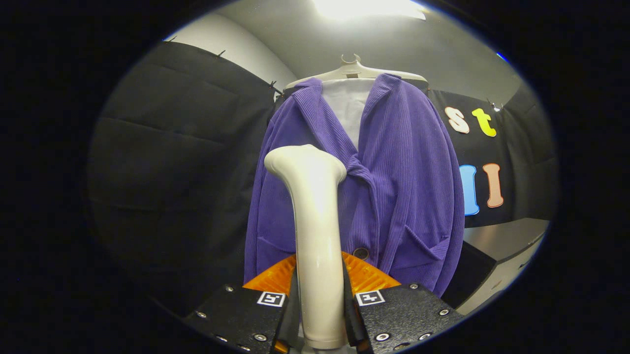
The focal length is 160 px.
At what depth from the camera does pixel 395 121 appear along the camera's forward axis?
0.737 feet

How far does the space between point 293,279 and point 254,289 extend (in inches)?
1.17

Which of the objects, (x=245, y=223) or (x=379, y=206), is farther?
(x=245, y=223)

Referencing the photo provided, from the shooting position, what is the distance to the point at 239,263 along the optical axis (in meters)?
0.686

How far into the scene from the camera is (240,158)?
81.5 centimetres

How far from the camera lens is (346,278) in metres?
0.087

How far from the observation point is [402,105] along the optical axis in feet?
0.733

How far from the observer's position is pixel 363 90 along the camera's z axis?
277 millimetres

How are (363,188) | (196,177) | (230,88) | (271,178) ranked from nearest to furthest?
(363,188), (271,178), (196,177), (230,88)

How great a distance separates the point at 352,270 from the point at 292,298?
49mm

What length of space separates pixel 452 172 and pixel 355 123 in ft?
0.643

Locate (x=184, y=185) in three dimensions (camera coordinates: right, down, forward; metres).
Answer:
(-0.586, 0.011, 0.512)

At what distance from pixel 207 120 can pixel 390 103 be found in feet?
2.644

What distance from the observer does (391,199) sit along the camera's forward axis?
196mm

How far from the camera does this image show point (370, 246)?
184 mm

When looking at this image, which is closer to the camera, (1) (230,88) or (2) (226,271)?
(2) (226,271)

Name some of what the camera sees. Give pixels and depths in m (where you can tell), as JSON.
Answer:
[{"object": "purple corduroy jacket", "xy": [394, 187], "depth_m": 0.199}, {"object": "pale hanger", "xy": [353, 70]}, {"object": "ceiling light", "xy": [369, 7]}, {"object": "white garment steamer", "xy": [315, 216]}, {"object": "dark button", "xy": [360, 253], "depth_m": 0.185}]

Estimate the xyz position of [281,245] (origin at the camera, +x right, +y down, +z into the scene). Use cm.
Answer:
(-6.1, 11.2, 23.1)
